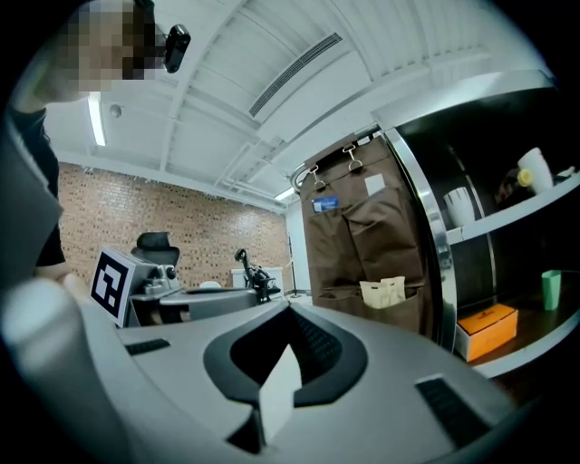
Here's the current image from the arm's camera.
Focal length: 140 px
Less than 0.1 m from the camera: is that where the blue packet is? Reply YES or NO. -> NO.
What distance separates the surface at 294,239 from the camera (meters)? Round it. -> 4.0 m.
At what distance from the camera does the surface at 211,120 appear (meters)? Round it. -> 1.7 m.
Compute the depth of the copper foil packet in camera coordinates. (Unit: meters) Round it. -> Not in the image.
